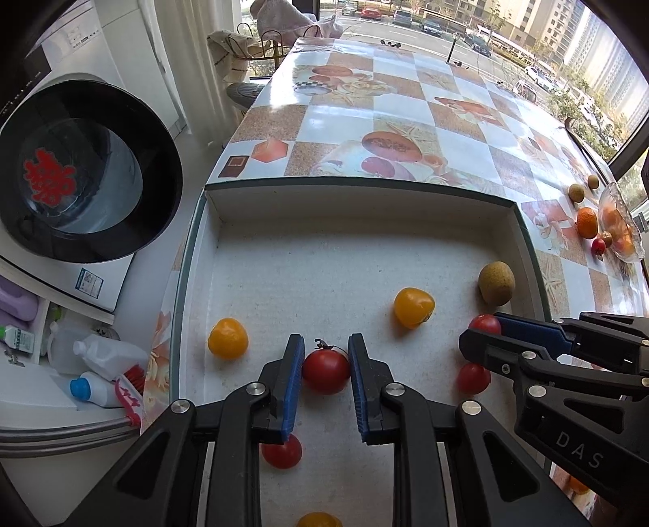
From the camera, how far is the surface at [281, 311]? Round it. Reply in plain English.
The camera is 0.14 meters from the surface at [281, 311].
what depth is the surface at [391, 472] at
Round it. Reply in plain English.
0.10 meters or so.
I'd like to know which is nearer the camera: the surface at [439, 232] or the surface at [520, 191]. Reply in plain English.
The surface at [439, 232] is closer.
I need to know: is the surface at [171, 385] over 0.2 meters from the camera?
no
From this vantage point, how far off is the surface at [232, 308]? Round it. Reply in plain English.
0.13 meters from the camera.
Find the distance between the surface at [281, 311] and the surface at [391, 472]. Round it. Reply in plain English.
Approximately 0.11 meters.
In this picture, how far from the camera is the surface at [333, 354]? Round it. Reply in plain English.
Approximately 0.11 meters.
